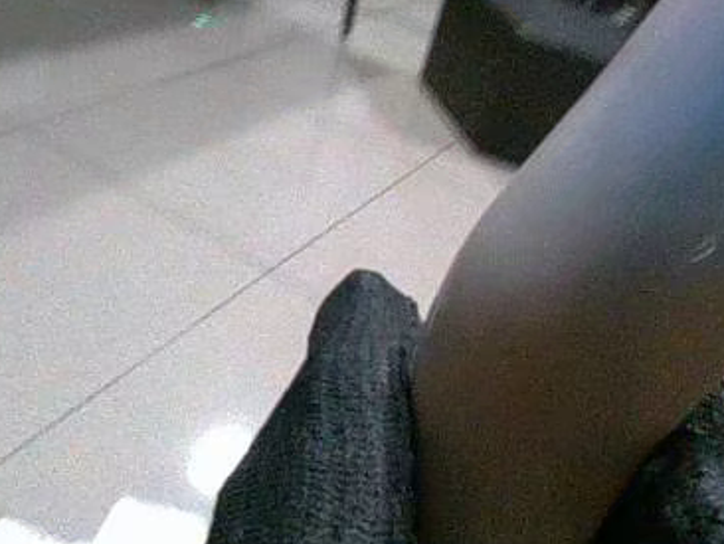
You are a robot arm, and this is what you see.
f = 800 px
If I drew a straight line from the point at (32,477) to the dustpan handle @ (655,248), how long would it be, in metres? 0.88
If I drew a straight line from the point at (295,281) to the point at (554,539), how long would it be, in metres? 1.13
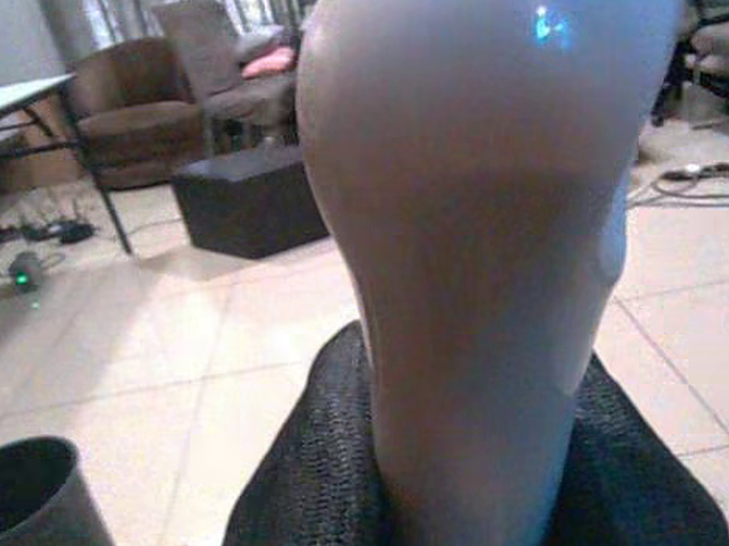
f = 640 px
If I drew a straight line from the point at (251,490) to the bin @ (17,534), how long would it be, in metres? 0.99
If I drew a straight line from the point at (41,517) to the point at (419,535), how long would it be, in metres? 0.99
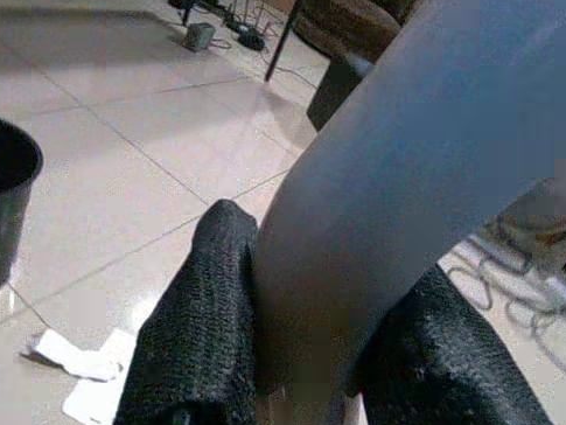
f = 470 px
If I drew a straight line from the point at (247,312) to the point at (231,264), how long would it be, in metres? 0.01
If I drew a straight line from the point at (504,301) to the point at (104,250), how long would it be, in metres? 1.11
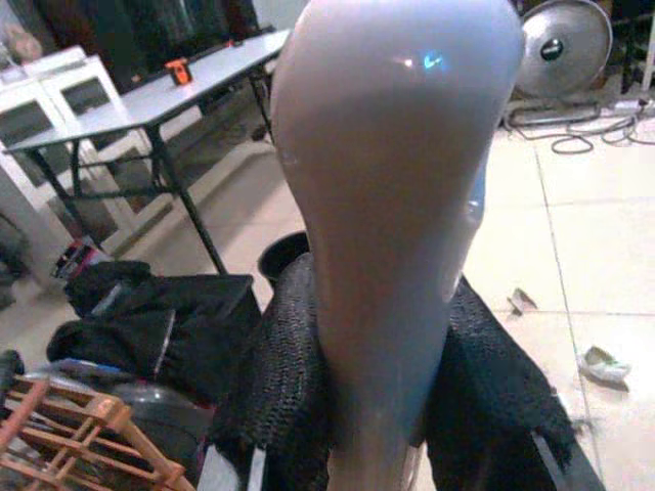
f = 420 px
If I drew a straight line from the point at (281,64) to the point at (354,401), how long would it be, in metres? 0.05
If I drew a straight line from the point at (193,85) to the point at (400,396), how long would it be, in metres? 1.53
